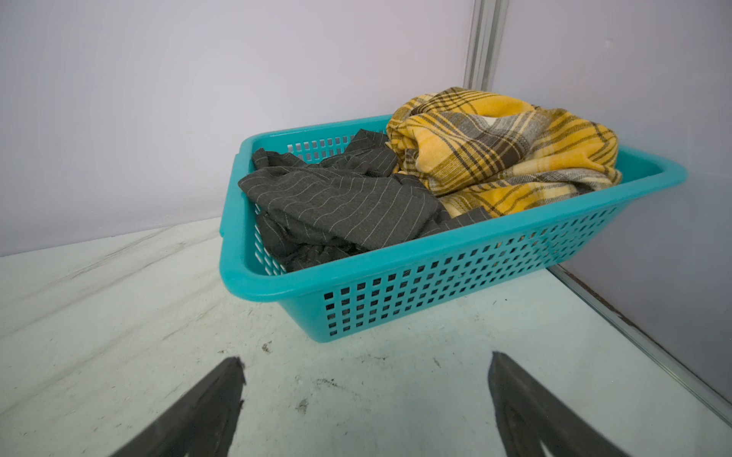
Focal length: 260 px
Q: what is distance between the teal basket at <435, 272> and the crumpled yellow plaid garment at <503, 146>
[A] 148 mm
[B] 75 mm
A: [A]
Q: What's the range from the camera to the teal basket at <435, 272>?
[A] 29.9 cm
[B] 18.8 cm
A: [B]
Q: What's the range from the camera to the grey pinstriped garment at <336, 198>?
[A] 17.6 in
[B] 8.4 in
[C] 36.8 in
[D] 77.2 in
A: [B]
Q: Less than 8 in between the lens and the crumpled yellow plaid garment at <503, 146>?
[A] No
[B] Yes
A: [A]
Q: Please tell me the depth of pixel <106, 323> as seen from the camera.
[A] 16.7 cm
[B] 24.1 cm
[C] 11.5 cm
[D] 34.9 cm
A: [B]
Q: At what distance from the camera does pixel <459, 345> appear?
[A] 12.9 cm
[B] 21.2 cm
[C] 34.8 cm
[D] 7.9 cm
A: [B]
